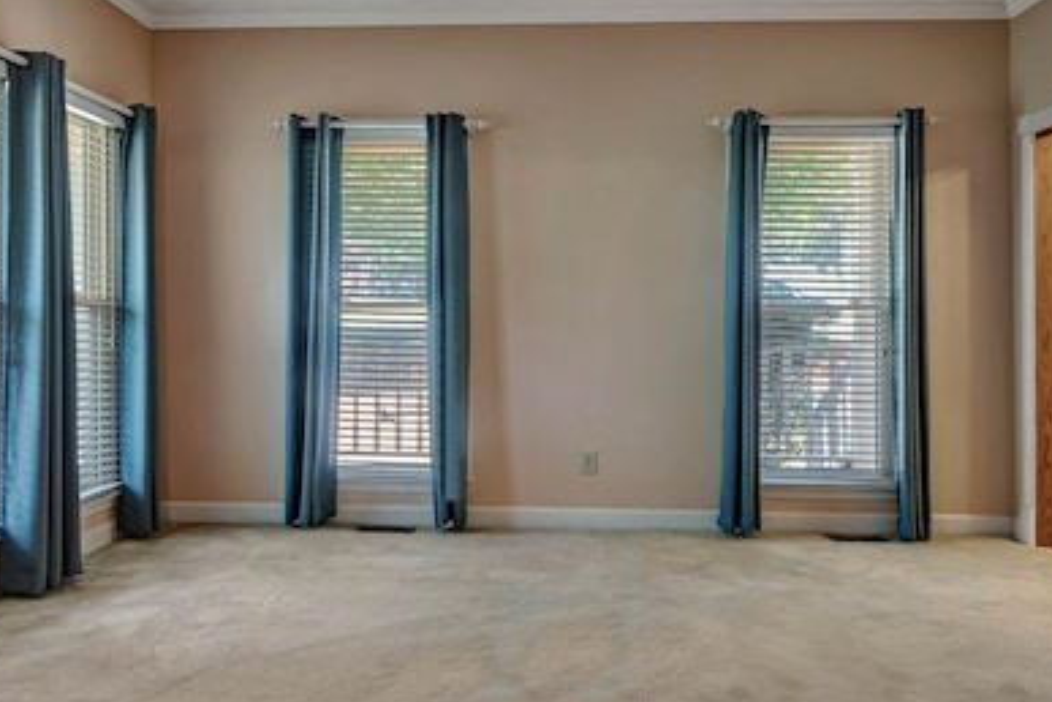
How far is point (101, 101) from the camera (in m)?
4.467
